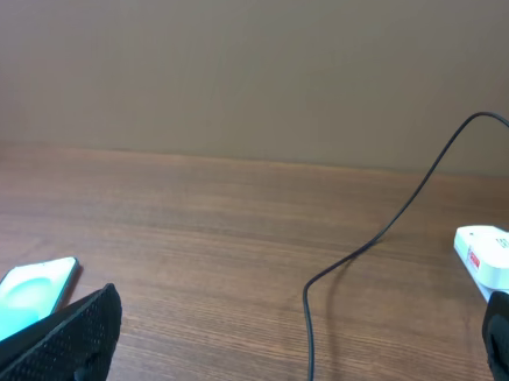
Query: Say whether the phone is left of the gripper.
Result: Yes.
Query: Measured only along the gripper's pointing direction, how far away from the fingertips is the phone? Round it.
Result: 20 centimeters ahead.
